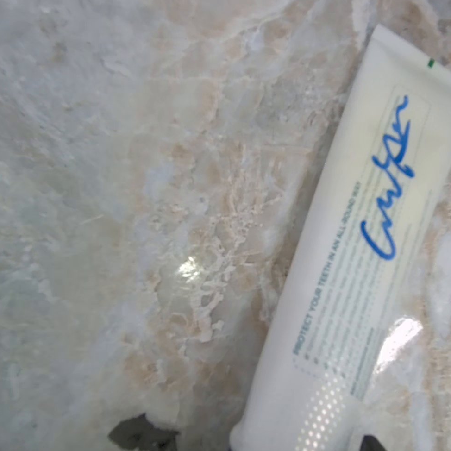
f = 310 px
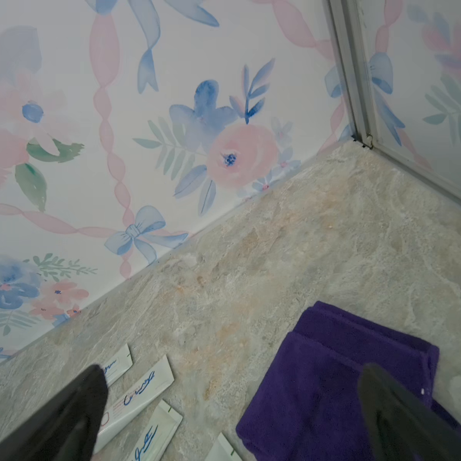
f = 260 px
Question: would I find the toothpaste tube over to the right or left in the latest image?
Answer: left

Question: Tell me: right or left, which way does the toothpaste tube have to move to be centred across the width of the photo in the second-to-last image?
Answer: left

